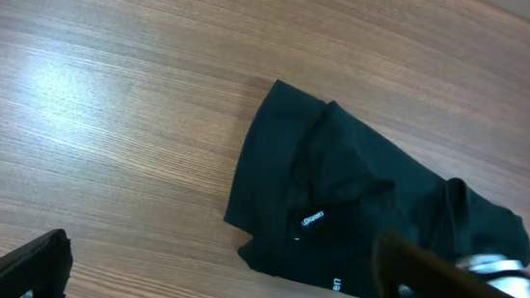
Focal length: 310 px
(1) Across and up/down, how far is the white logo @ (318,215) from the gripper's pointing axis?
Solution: right 10.8 centimeters / down 16.8 centimeters
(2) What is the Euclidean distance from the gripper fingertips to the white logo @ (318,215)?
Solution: approx. 28.9 centimeters
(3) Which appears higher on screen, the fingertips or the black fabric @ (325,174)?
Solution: the black fabric @ (325,174)
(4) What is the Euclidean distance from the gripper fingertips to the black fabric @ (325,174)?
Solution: approx. 28.0 centimeters
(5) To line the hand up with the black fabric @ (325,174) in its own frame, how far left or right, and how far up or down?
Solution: right 11.3 centimeters / down 12.2 centimeters
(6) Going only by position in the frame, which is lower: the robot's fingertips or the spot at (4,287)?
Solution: the spot at (4,287)
